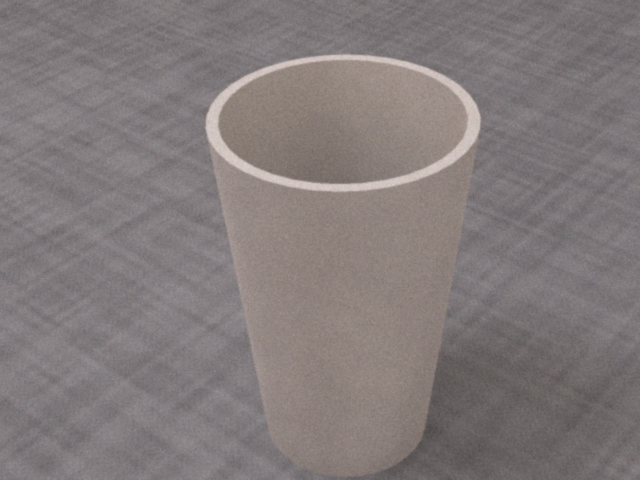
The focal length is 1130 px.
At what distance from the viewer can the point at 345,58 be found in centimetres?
30.2

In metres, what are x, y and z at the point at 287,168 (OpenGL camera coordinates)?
(-0.009, 0.020, -0.313)

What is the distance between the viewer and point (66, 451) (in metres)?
0.328

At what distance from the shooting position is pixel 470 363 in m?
0.355

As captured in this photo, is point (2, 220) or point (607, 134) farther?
point (607, 134)

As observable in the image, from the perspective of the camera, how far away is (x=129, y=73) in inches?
20.47

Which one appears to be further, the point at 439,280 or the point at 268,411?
the point at 268,411

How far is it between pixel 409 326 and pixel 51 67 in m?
0.301

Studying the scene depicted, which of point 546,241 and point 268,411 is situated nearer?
point 268,411

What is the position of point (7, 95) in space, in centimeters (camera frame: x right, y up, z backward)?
(-13.9, 6.4, -50.5)

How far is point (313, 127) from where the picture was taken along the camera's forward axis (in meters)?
0.310

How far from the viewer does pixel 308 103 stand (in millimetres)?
307

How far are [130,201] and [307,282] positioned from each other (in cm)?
17.9

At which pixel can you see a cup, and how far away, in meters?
(344,247), 0.261 meters

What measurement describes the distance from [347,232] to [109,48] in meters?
0.316

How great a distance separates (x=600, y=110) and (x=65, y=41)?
255 mm

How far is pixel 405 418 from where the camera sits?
310mm

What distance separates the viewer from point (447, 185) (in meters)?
0.262
